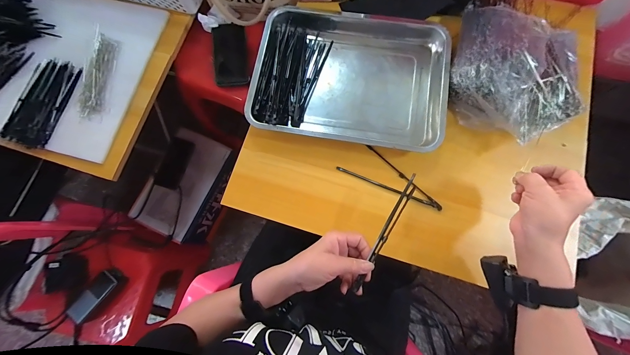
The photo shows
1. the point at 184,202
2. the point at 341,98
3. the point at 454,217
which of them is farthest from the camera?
the point at 184,202

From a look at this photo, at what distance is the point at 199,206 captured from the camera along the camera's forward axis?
80.0 centimetres

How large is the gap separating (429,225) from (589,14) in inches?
21.17

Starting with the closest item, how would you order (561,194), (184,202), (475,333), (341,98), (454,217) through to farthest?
(561,194) < (454,217) < (341,98) < (184,202) < (475,333)

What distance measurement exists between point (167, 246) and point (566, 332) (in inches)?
33.09

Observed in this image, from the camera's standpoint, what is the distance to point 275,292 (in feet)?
1.22

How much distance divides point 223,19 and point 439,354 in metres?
1.16

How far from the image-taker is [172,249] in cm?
76.9

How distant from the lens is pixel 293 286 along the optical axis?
371 millimetres

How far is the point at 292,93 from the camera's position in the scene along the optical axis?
482 millimetres

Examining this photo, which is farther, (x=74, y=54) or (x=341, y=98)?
(x=74, y=54)

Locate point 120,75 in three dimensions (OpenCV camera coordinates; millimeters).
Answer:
(-422, -221, 575)

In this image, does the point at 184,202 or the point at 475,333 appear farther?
the point at 475,333

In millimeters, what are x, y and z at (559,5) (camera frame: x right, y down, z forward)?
(487, -342, 528)

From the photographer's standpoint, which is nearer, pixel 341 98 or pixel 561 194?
pixel 561 194

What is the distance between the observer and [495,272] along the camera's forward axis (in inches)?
14.93

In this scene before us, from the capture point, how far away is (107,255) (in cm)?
71.1

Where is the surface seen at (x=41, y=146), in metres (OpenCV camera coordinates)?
(-0.543, -0.061, 0.526)

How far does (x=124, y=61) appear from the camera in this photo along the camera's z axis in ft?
1.90

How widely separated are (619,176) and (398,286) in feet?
3.22

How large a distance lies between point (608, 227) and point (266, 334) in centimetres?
66.7

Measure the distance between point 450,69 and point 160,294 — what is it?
110.5cm

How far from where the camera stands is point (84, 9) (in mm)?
606
